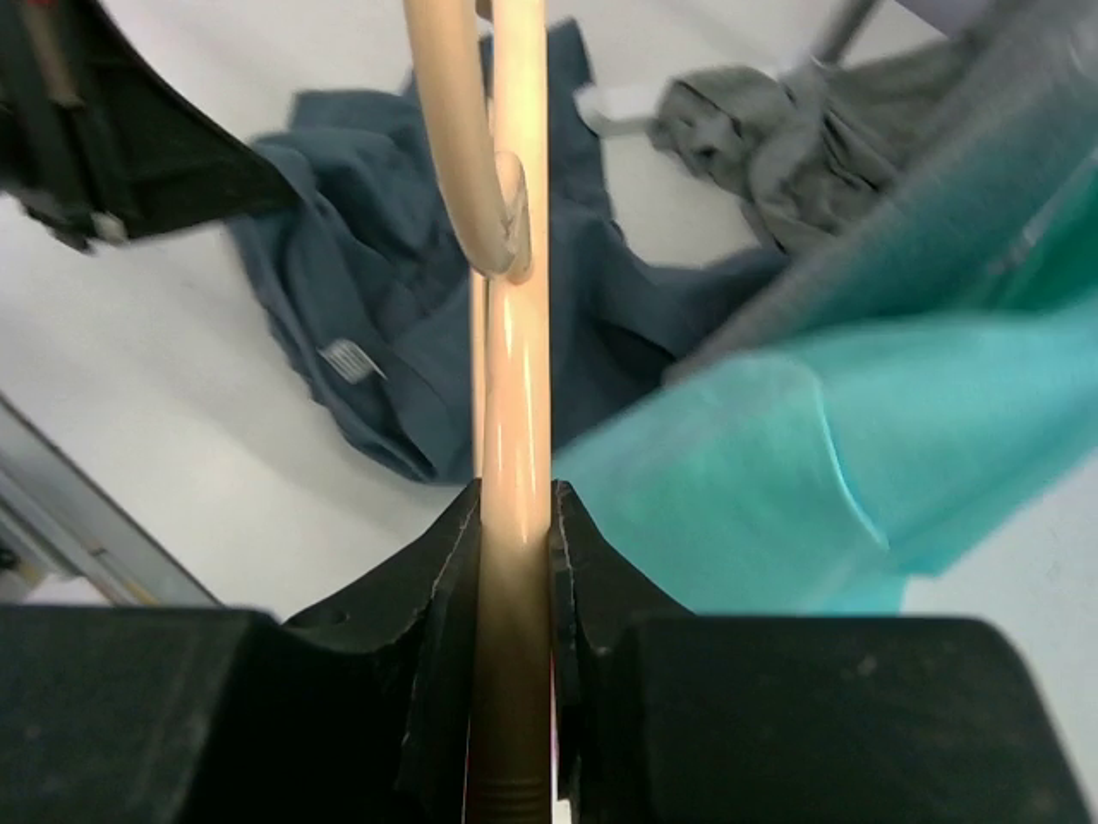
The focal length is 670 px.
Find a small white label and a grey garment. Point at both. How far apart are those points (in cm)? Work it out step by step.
Small white label: at (352, 361), depth ≈ 36.2 cm
Grey garment: at (805, 155), depth ≈ 46.6 cm
Gap in the image plane ≈ 32.4 cm
Depth gap = 46.6 − 36.2 = 10.4 cm
Total distance = √(gap in the image plane² + depth gap²) = √(32.4² + 10.4²) = 34.0 cm
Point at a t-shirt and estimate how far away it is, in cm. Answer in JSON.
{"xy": [395, 256], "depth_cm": 41.0}
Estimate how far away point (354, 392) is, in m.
0.369
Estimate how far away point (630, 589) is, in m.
0.089
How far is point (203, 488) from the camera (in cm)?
43.2
